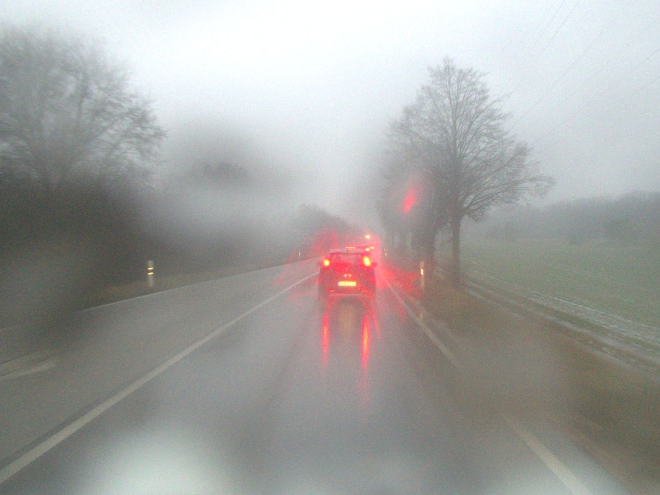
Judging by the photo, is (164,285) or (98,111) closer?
(164,285)

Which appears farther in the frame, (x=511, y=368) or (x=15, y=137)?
(x=15, y=137)

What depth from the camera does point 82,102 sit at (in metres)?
36.5

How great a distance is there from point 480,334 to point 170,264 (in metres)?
13.9

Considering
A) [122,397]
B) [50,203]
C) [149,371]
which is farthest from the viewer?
[50,203]

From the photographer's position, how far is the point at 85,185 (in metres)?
29.5

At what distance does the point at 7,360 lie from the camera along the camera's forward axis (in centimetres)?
920

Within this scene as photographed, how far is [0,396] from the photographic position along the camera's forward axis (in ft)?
23.3

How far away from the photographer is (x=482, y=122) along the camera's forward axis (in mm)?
39964

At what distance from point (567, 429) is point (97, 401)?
4449mm

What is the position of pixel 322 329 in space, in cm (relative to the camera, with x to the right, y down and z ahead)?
(-21, 211, 1895)

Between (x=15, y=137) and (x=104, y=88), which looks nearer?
(x=15, y=137)

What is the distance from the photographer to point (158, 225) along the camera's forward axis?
37.5m

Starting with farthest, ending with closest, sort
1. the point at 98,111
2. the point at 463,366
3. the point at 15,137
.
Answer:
the point at 98,111 → the point at 15,137 → the point at 463,366

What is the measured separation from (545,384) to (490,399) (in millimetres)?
1634

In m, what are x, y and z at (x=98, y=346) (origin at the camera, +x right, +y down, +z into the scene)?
(-3.47, 1.41, 10.63)

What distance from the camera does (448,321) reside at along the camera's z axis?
1525 centimetres

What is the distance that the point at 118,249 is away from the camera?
32134mm

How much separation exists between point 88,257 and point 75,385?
72.1ft

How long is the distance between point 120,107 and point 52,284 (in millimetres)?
14125

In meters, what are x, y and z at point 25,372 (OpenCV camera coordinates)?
(-3.60, 1.41, 8.40)

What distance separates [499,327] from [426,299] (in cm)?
1058

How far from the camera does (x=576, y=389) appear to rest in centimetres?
765
